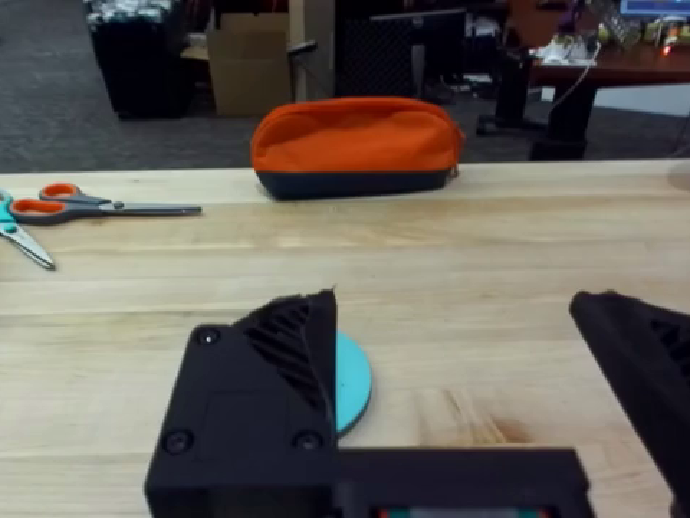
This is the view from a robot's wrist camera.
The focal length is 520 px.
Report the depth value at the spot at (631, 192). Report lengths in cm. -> 60.2
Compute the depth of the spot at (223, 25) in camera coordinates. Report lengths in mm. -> 3185
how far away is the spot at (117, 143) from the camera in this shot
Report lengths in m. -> 2.921
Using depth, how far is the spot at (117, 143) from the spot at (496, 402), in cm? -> 300.3
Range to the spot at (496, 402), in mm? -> 363
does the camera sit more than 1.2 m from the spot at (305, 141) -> No
